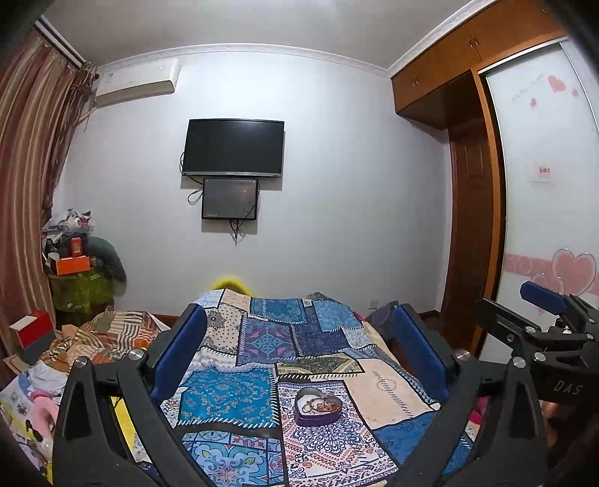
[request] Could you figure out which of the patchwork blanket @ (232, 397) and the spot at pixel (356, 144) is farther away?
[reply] spot at pixel (356, 144)
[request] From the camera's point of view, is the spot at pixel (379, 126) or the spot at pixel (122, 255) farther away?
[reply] spot at pixel (379, 126)
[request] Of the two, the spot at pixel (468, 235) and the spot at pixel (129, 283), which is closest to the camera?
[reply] spot at pixel (129, 283)
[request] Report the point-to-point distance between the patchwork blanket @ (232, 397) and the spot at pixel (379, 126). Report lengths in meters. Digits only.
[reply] 2.14
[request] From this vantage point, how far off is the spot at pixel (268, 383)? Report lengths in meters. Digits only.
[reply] 0.49
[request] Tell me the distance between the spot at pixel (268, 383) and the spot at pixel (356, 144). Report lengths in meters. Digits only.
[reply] 1.81
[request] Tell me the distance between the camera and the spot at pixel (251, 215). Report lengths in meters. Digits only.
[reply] 1.58
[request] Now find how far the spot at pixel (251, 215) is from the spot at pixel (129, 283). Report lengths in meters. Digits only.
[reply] 1.18
